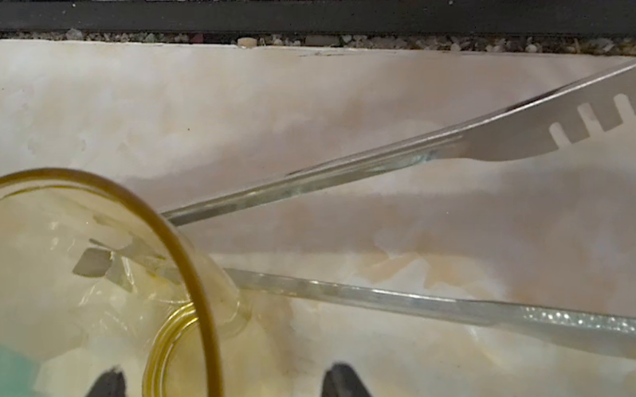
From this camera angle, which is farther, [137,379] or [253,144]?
[253,144]

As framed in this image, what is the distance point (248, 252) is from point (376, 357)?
0.063 meters

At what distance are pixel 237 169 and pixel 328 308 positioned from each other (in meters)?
0.069

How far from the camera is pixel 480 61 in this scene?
0.247 m

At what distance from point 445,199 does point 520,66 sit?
0.065 meters

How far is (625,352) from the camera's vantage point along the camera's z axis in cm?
21.5

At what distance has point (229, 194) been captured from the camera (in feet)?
0.807

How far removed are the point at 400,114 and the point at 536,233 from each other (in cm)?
6.7

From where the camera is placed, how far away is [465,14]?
27.0 centimetres

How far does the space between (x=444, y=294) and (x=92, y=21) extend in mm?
239

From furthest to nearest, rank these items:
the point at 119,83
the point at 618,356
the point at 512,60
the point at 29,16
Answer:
the point at 29,16
the point at 119,83
the point at 512,60
the point at 618,356

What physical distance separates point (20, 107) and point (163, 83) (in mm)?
88

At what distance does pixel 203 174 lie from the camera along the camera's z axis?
0.820 ft

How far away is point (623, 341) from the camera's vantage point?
8.45 inches

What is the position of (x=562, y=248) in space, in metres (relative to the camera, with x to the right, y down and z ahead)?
(0.088, 0.014, 0.225)

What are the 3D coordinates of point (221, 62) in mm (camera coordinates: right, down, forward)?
(-50, -66, 264)

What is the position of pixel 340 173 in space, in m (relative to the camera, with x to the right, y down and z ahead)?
(0.008, -0.012, 0.242)

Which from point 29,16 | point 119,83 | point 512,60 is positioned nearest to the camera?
point 512,60

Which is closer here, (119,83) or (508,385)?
(508,385)

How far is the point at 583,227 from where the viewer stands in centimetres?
22.5

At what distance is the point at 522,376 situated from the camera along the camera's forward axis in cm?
21.8

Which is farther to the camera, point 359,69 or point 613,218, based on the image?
point 359,69

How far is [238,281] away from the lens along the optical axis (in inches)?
9.27
